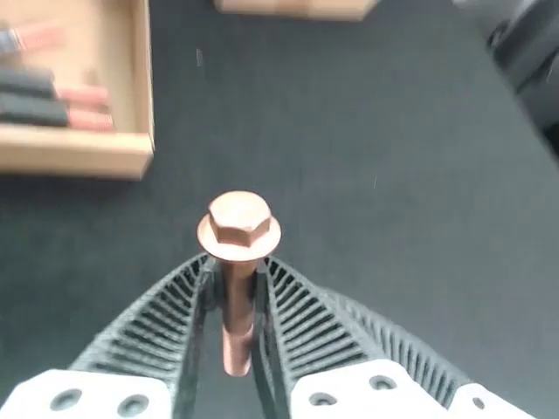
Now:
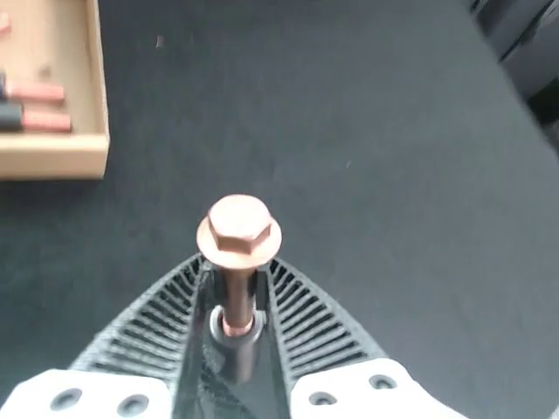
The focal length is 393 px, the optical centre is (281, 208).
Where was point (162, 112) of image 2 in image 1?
[198, 120]
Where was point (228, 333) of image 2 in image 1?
moved
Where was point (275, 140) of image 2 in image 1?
[305, 155]
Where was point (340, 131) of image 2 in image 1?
[367, 151]
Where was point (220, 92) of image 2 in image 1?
[254, 106]
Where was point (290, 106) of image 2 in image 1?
[319, 124]
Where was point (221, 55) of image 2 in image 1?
[256, 72]
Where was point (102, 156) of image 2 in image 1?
[143, 157]
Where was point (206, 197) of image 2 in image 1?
hidden
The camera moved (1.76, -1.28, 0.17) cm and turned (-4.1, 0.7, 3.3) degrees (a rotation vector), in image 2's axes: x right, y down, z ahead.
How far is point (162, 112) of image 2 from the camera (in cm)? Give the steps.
Same point in image 1: (198, 120)
Lens distortion: small
With the camera's turn undone = (198, 120) rotated by (4.1, -0.7, -3.3) degrees = (186, 95)
Parallax in x = 186 - 162 = 24 px
Pixels from centre = 186 - 281 = -95 px
Depth = (focal length × move right - pixels from centre × move ahead) / parallax = (393 × 1.76 - (-95) × 0.17) / 24 = (691.68 - (-16.15)) / 24 = 707.83 / 24 = 29.5 cm
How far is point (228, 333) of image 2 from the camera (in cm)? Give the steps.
Same point in image 1: it moved, so can't triangulate
Depth ≈ 13.7 cm
